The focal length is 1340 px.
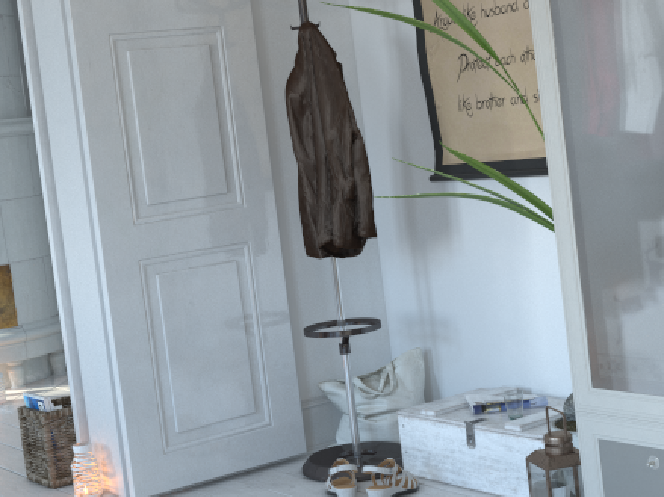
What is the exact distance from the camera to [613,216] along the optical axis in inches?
218

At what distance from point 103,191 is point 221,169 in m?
0.44

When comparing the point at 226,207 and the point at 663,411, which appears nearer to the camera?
the point at 663,411

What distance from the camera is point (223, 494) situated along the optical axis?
14.0ft

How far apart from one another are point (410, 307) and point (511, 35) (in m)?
1.11

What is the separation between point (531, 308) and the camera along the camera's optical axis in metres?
4.30

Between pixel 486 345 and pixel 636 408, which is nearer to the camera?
pixel 636 408

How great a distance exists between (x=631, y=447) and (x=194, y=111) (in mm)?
1913

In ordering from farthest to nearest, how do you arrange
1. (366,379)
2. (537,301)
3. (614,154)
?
(614,154) → (366,379) → (537,301)

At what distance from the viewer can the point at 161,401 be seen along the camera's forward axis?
4.27 meters

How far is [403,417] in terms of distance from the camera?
423 centimetres

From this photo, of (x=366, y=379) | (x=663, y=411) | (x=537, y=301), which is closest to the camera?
(x=663, y=411)

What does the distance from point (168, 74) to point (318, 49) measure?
49 centimetres

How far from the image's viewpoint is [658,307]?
528 cm

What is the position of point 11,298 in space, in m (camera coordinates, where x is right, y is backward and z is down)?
(-1.59, -6.58, 0.25)

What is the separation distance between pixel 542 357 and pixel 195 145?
4.24ft

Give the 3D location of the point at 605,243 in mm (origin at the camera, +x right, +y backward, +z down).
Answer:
(1104, -5543, -20)

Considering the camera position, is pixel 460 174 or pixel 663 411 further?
pixel 460 174

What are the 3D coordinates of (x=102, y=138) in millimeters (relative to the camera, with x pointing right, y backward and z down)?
(-717, -4135, -344)

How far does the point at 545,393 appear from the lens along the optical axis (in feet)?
14.1

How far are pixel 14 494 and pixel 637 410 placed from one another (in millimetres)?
2375

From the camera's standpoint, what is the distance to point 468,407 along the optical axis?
13.7 feet

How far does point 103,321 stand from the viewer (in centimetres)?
424
